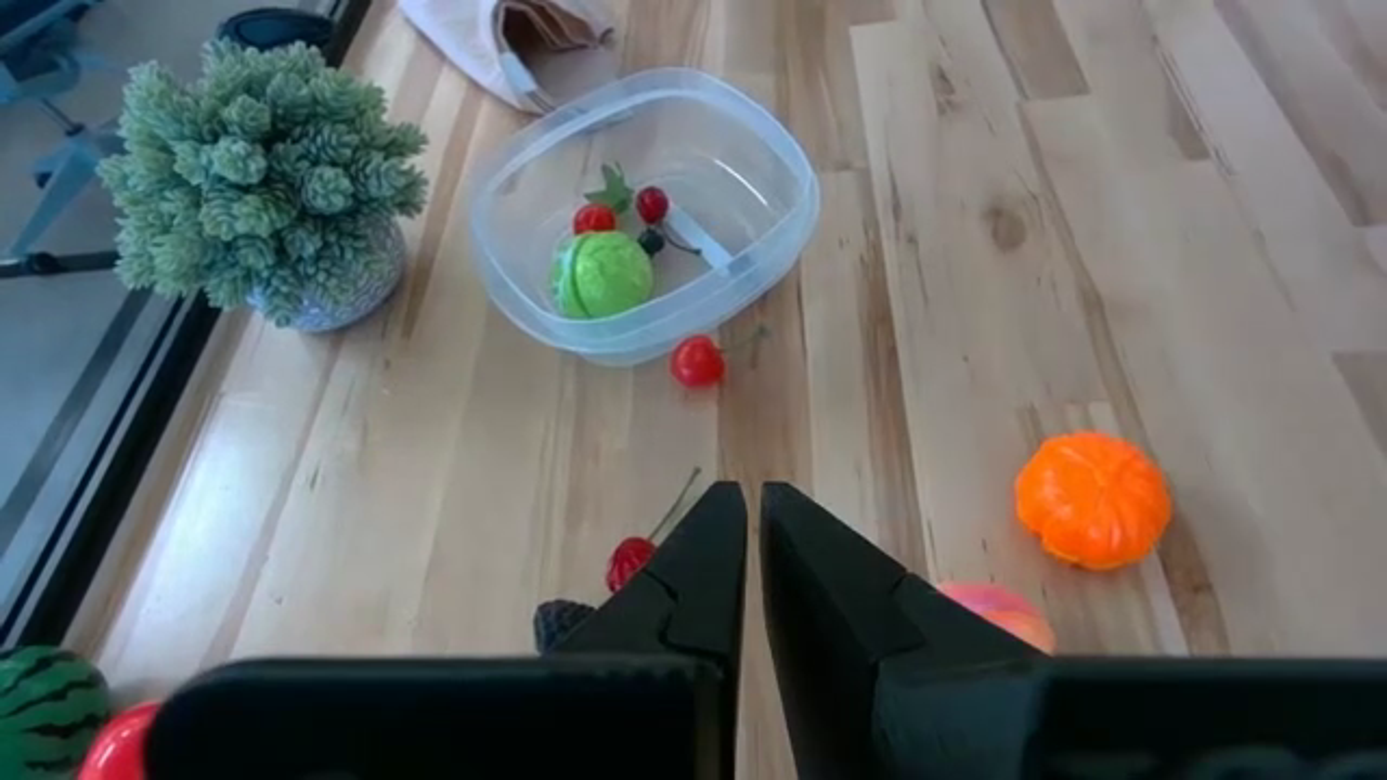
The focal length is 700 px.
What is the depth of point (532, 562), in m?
0.320
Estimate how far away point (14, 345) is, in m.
2.170
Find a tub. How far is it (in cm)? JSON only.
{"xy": [737, 191], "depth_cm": 41.9}
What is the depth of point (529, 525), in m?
0.329
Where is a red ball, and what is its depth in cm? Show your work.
Pixel: (694, 360)
Edge pixels: (670, 361), (724, 361)
Apparent size = 724 - 670 = 54 px
Physical size ~ 2.7 cm
Depth = focal length * physical size / apparent size = 700 * 2.7 / 54 = 35.0 cm
